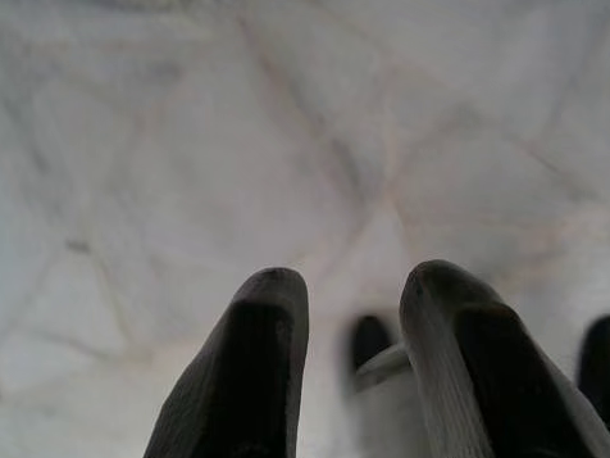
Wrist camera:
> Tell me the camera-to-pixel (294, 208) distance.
about 67.3cm
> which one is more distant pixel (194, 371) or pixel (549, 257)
pixel (549, 257)
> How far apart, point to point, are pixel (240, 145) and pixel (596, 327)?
about 49.9cm
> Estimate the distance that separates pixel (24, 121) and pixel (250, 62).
about 33.3cm
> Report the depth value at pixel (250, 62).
about 69.5cm
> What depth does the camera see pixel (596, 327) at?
about 61.5cm
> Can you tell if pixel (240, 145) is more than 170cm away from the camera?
nope
